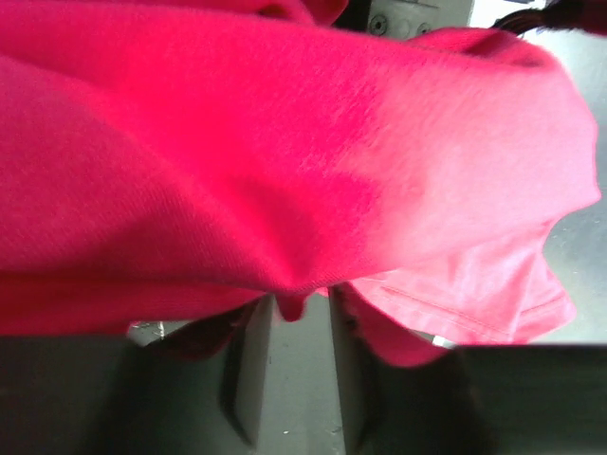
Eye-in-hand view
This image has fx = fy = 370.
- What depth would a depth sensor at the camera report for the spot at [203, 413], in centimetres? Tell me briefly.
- About 5.6 cm from the camera.
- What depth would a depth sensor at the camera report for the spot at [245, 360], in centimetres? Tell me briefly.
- About 7.6 cm from the camera.
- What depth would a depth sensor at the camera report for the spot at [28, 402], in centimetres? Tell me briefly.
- About 3.0 cm from the camera.
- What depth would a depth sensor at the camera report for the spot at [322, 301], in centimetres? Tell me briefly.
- About 19.0 cm from the camera.
